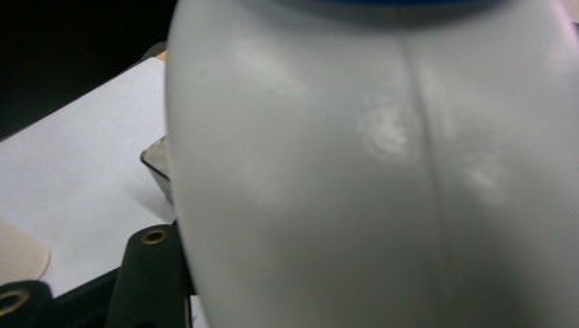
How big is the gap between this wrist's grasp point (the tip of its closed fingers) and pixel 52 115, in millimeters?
503

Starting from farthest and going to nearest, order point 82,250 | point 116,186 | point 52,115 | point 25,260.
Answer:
1. point 52,115
2. point 116,186
3. point 82,250
4. point 25,260

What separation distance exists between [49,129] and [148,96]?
0.14 meters

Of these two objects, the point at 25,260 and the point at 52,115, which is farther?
the point at 52,115

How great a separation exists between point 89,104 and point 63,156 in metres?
0.11

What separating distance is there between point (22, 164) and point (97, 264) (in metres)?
0.20

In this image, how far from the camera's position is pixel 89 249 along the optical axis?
0.32m

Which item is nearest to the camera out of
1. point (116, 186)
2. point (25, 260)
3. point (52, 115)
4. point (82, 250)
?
point (25, 260)

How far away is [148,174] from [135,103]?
0.502 ft

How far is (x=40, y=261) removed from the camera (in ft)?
0.99

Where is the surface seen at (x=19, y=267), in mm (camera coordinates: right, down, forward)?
(-257, 99, 282)

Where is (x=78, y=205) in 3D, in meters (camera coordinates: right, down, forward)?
(-0.250, 0.050, 0.350)

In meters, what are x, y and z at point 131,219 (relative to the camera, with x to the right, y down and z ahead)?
(-0.181, 0.064, 0.340)

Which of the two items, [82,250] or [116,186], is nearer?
[82,250]

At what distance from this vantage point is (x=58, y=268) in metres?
0.30

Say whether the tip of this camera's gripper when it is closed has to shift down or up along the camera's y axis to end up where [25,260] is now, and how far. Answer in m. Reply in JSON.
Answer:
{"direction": "down", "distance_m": 0.087}

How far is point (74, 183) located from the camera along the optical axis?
369 millimetres

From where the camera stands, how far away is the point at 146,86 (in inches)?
19.45

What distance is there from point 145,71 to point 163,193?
272mm

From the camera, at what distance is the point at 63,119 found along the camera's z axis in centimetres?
44.1

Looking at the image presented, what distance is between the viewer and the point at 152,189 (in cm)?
36.6

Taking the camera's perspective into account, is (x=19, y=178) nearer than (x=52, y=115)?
Yes

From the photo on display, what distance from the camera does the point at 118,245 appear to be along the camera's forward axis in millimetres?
319

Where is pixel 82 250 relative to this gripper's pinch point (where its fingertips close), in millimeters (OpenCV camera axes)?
(-230, 87, 203)

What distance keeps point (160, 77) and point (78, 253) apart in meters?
0.32

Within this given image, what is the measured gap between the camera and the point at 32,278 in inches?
11.59
